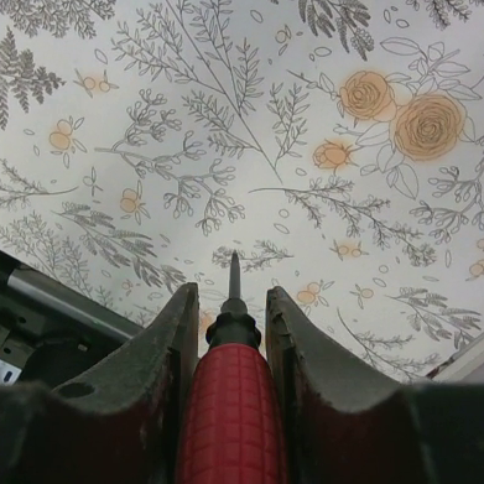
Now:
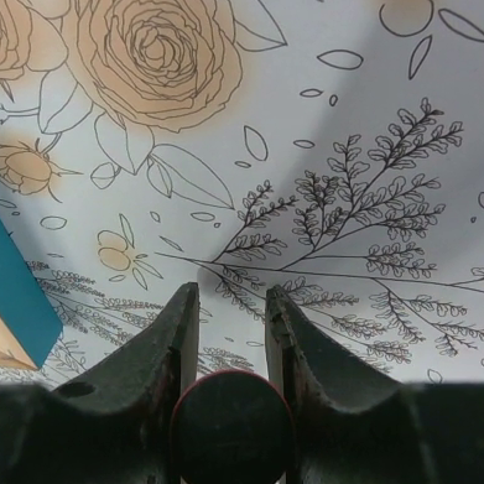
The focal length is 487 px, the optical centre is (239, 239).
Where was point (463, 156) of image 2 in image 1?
out of view
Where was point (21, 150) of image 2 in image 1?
out of view
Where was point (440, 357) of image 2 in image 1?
out of view
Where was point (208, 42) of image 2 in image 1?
out of view
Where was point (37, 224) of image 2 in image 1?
out of view
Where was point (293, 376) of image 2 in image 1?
on the gripper
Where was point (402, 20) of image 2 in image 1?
out of view
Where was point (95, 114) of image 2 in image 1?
out of view
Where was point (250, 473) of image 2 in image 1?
moved
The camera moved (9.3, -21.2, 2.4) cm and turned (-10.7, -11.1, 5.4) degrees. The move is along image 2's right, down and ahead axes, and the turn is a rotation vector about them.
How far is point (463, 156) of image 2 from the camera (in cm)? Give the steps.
Same point in image 1: out of view, so can't triangulate
Depth ≈ 10.7 cm
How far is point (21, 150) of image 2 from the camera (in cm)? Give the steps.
Same point in image 1: out of view, so can't triangulate
Depth ≈ 13.0 cm
